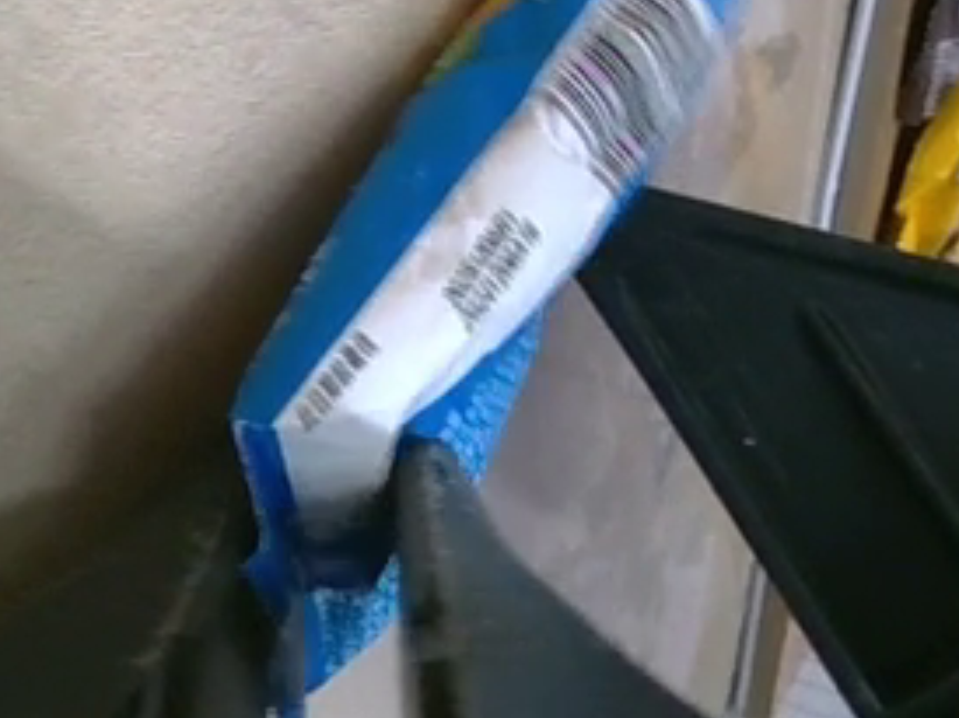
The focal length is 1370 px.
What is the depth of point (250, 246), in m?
0.143
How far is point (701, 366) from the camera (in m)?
0.187
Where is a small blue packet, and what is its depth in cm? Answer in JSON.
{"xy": [407, 330], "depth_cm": 13.4}
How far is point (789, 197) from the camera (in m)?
0.344
